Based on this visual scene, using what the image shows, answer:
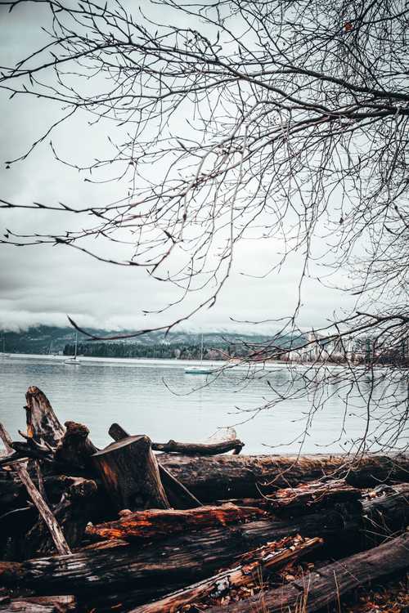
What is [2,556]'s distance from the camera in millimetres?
3605

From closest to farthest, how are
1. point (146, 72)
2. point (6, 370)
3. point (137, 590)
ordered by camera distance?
1. point (146, 72)
2. point (137, 590)
3. point (6, 370)

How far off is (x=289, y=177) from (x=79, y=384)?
3763 cm

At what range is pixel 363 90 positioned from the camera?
2.68 metres

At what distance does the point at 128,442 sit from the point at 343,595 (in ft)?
7.36

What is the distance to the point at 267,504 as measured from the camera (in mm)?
4168

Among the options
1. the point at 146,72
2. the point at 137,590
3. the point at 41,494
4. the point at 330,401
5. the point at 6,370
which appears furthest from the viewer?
the point at 6,370

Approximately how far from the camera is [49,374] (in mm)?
51125

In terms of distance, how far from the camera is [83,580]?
310cm

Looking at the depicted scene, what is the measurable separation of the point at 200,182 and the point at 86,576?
9.75 ft

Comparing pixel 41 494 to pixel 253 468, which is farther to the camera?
pixel 253 468

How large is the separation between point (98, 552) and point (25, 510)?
954 mm

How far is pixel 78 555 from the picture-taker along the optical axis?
321 cm

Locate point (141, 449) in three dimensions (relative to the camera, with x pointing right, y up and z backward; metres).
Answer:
(-0.61, -1.39, -4.02)

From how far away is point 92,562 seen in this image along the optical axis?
10.5ft

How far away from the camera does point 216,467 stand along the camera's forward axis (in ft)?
15.1

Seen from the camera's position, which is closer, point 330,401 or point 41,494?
point 41,494

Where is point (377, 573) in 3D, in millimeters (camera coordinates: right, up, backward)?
(1487, -2295, -3566)

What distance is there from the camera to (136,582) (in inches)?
128

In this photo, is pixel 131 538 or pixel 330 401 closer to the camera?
pixel 131 538

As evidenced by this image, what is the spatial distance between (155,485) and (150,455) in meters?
0.28

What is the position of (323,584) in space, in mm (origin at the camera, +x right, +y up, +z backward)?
(950, -2223, -3312)

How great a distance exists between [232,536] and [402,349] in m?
2.20
